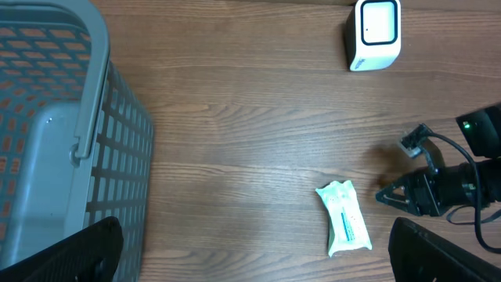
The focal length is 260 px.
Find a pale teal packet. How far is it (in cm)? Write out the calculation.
Position in the image: (348, 235)
Edge pixels: (336, 181), (350, 249)
Size in pixels = √((350 - 336)² + (249 - 181)²) = 69 px
Real size ≈ 12.4 cm
Distance from the camera = focal length · real size / size in pixels = 260 · 12.4 / 69 = 46.7 cm
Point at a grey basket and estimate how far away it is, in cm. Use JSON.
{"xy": [77, 125], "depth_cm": 22.2}
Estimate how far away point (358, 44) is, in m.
0.486
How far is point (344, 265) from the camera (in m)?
0.466
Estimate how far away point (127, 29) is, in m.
0.557
